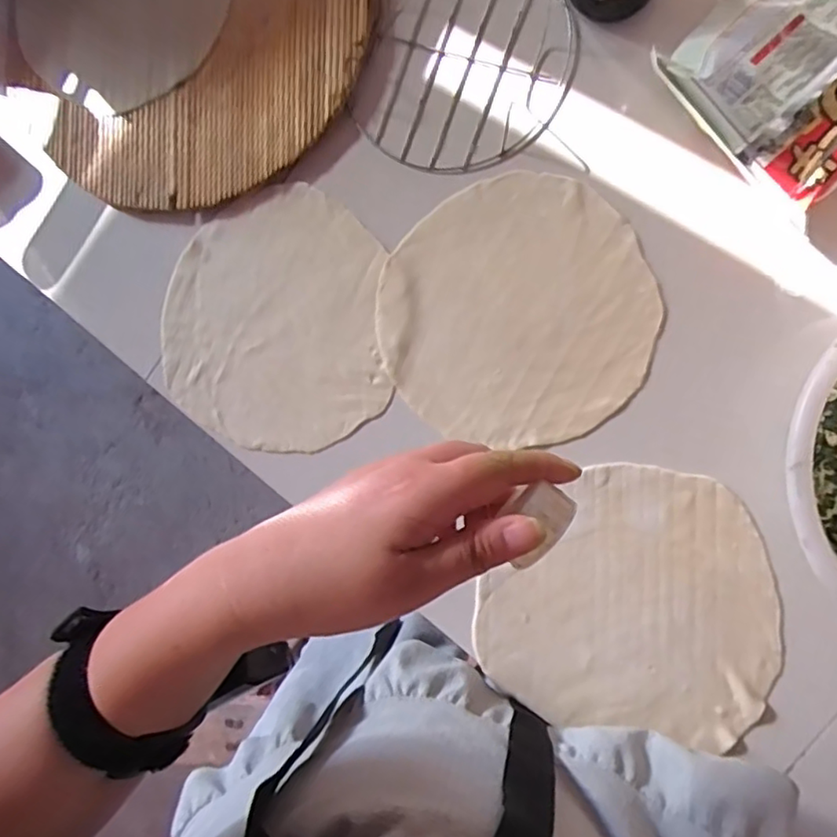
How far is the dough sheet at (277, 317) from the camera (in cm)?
53.1
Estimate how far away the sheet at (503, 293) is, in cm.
49.0
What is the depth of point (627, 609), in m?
0.473
